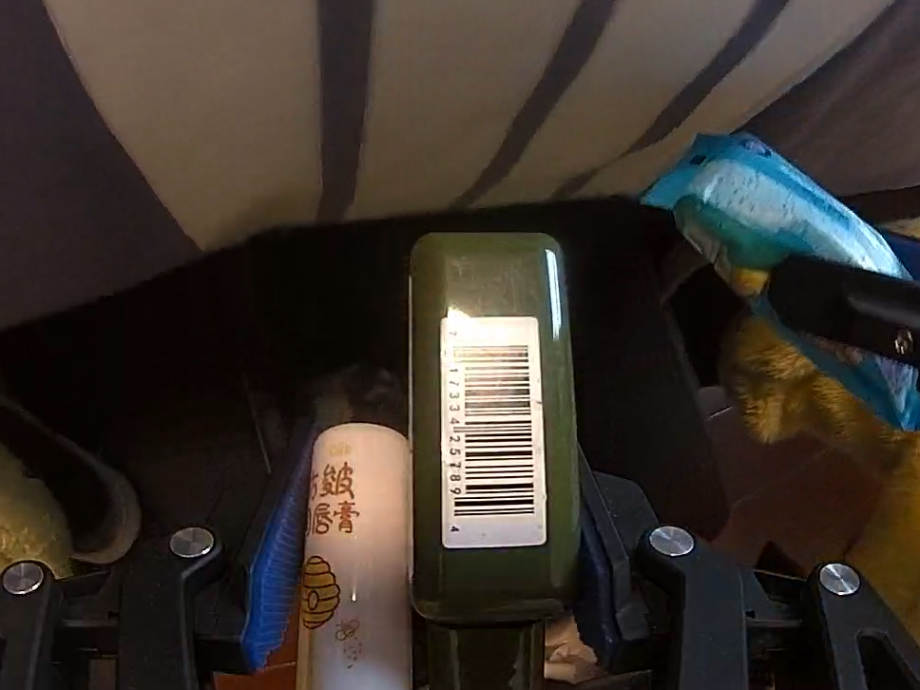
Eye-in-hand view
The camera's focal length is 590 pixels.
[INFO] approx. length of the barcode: 3.3 cm
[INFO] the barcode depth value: 8.3 cm
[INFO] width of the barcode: 1.4 cm
